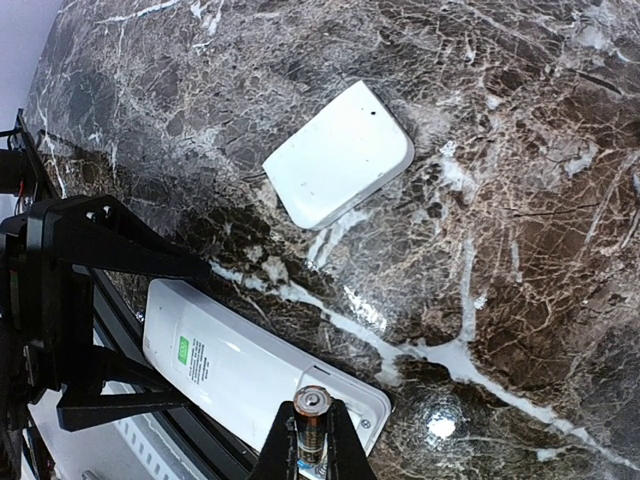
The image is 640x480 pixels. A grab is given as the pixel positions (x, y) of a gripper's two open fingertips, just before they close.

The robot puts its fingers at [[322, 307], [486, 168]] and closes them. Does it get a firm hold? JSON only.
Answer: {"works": false, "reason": "misses"}

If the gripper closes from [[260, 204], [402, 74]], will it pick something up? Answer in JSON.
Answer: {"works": true}

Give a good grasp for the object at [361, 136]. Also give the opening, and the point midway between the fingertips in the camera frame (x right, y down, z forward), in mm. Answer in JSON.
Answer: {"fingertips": [[304, 108], [380, 224]], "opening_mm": 59, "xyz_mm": [12, -31, 131]}

